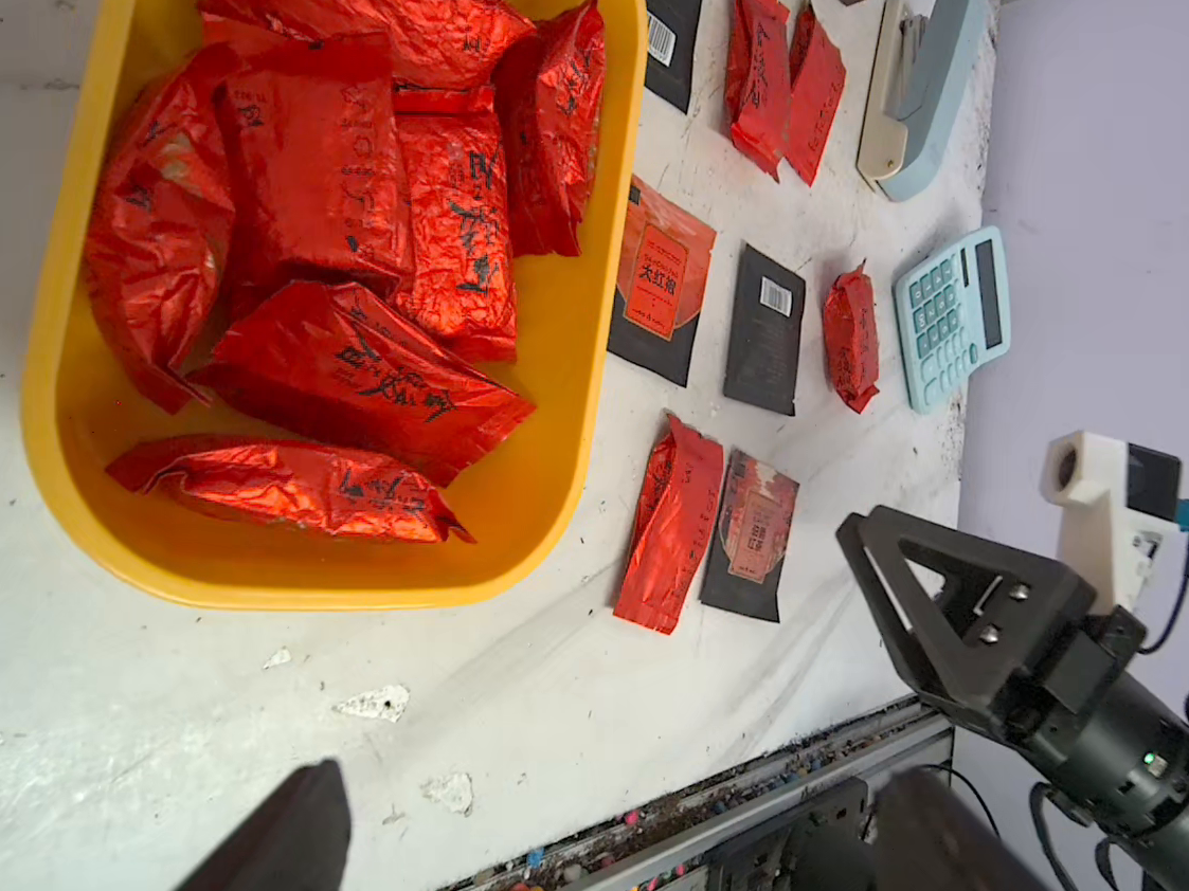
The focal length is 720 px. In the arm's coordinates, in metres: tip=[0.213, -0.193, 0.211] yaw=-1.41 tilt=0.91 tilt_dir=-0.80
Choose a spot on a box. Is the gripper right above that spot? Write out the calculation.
Box: pixel (339, 587)
Spot straight below the gripper: (257, 618)
Gap right in the picture ≈ 0.022 m
Gap up in the picture ≈ 0.004 m
Picture right, in the arm's axes = (cos(yaw), sin(yaw)) = (cos(-1.41), sin(-1.41)) = (0.160, -0.987)
Picture up, in the arm's axes = (-sin(yaw), cos(yaw)) = (0.987, 0.160)
Move = gap right × picture right + gap up × picture up = 0.022 × (0.160, -0.987) + 0.004 × (0.987, 0.160) = (0.007, -0.021) m
Target = tip + move = (0.213, -0.193) + (0.007, -0.021) = (0.220, -0.214) m
Length of the move = √(0.007² + (-0.021)²) = 0.022 m
Lined up (within 0.02 m)? 0.022 ≥ 0.02, so no
